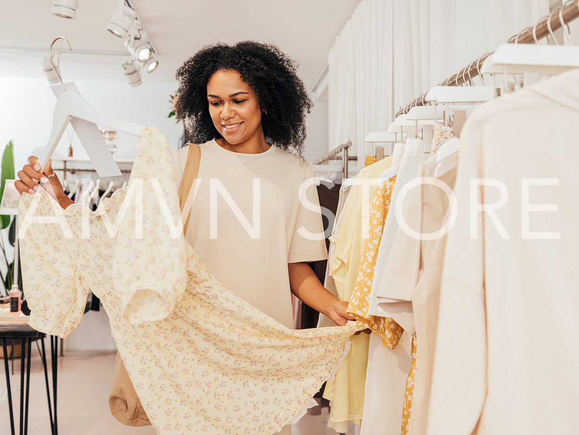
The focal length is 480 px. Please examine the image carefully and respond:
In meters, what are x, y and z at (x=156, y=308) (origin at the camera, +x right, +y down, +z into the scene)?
(-0.30, 0.20, 1.07)

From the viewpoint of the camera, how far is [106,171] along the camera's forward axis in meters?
1.49

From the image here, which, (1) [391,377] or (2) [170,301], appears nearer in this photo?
(2) [170,301]

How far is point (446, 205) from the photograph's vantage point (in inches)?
45.0

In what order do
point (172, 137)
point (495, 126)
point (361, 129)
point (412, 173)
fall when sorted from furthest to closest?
point (172, 137)
point (361, 129)
point (412, 173)
point (495, 126)

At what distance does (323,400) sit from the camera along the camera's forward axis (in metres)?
3.08

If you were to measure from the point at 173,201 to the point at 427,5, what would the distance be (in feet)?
7.37

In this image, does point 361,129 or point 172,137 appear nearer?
point 361,129

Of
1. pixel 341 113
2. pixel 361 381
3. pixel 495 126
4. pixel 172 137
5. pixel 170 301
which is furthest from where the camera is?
pixel 172 137

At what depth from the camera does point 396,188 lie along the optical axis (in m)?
1.34

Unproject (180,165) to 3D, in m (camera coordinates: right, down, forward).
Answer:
(-0.35, -0.17, 1.52)

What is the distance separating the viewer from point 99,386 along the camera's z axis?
163 inches

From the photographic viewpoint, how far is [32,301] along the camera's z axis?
1.39 metres

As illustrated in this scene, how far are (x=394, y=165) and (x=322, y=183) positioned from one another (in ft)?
3.46

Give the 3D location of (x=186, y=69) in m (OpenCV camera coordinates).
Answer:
(-0.38, -0.54, 1.75)

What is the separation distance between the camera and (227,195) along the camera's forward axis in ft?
5.02

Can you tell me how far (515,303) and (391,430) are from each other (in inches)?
29.6

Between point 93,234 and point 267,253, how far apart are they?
1.74 feet

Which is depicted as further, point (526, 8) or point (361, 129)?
point (361, 129)

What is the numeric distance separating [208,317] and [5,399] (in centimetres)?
312

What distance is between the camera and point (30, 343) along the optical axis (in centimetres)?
274

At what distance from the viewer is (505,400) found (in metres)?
0.85

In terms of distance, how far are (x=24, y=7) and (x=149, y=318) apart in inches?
149
